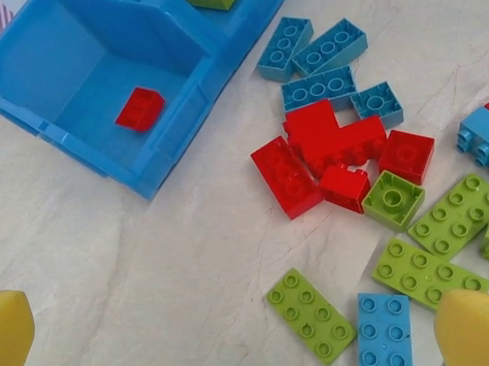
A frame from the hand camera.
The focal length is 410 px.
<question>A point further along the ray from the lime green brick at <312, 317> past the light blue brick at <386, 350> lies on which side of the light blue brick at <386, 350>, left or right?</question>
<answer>right</answer>
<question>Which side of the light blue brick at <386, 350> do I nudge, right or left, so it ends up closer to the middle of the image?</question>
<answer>right</answer>
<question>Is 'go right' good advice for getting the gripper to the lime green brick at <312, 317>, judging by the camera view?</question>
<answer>yes</answer>
